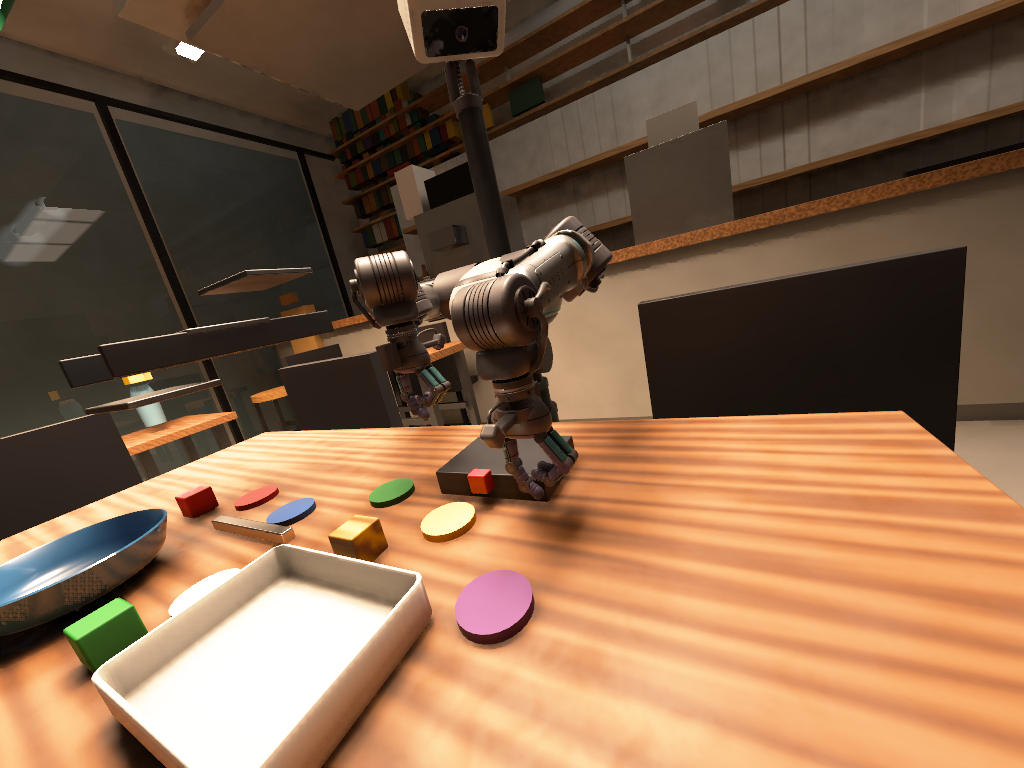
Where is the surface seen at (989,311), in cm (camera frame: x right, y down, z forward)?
(193.4, -29.4, 150.5)

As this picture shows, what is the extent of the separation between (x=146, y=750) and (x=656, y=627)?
0.310m

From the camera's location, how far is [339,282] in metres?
4.391

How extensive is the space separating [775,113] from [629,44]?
1484 mm

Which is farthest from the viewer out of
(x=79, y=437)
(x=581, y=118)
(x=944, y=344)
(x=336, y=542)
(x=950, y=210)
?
(x=581, y=118)

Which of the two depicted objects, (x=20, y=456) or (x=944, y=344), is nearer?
(x=944, y=344)

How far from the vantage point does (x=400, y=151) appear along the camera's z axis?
4528mm

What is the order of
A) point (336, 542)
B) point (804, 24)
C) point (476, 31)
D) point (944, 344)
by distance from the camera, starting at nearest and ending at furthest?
1. point (336, 542)
2. point (944, 344)
3. point (476, 31)
4. point (804, 24)

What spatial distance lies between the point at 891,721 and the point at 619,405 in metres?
2.210

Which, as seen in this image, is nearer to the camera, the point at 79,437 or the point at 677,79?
the point at 79,437

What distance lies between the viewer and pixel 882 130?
102.11 inches

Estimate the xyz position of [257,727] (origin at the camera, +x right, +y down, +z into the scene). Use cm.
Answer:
(-14.7, 19.9, 21.5)

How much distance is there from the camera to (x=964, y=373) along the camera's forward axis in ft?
5.221

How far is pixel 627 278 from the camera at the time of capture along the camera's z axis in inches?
81.47

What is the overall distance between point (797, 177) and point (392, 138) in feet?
14.096

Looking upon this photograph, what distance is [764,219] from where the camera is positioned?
1676 millimetres

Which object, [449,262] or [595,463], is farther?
[449,262]

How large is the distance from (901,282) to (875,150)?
3042 millimetres

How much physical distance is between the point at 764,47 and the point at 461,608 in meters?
4.066

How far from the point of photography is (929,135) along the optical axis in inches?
93.84

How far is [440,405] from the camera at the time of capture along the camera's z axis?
252.1 cm

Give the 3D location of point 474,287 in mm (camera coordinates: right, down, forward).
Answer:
(-32, -81, 314)

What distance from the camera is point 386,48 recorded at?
9.470 feet
